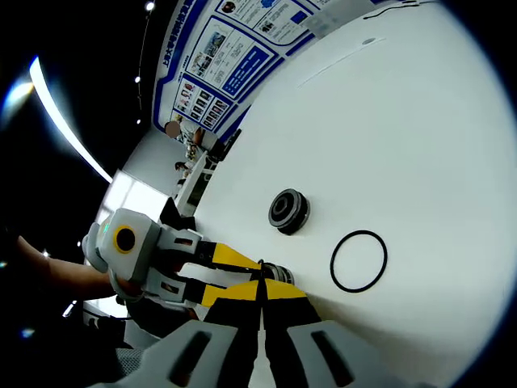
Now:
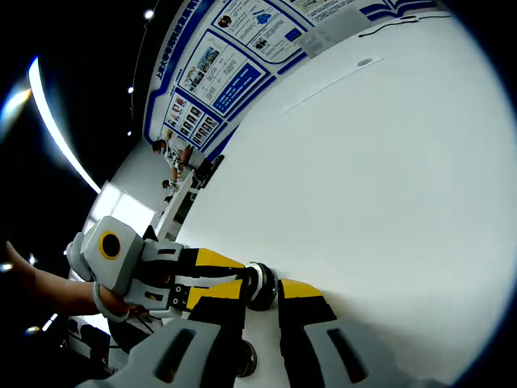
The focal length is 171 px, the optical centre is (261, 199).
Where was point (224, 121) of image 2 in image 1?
[235, 103]
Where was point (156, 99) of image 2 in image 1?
[164, 87]
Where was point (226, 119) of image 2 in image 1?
[236, 101]
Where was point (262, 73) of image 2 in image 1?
[270, 55]
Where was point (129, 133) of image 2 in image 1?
[138, 121]
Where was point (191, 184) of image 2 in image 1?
[204, 165]
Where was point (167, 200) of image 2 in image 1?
[180, 183]
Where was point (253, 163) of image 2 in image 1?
[271, 131]
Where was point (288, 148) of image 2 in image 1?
[303, 114]
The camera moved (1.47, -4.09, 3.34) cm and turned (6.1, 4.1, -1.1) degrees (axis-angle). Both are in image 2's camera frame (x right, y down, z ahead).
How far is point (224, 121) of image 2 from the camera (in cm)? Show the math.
In image 1: (235, 103)
Lens distortion: too large to triangulate
Estimated depth ≈ 273.8 cm
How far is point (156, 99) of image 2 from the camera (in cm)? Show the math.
In image 1: (164, 87)
Lens distortion: too large to triangulate
Estimated depth ≈ 254.0 cm
